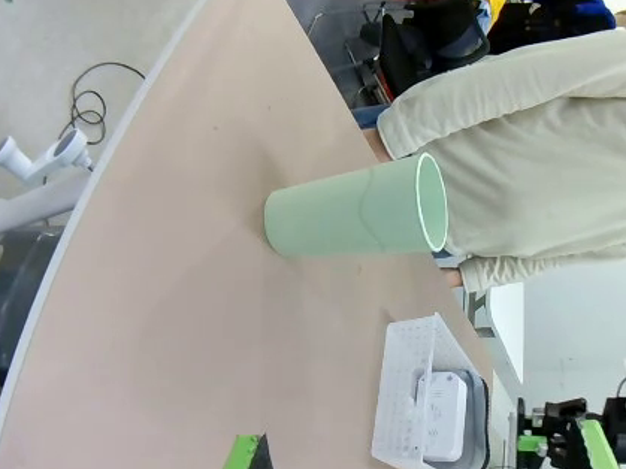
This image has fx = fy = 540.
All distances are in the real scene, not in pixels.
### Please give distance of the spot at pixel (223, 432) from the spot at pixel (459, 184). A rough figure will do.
Looks like 64 centimeters.

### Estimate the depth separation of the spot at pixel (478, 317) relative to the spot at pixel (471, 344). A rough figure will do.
The spot at pixel (478, 317) is 46 centimeters farther back.

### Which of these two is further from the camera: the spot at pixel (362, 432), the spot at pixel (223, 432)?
Probably the spot at pixel (362, 432).

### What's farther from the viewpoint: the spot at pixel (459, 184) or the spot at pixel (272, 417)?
The more distant is the spot at pixel (459, 184).

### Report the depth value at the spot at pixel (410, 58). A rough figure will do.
260 centimeters, roughly.

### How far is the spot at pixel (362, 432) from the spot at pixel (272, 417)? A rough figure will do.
20 centimeters

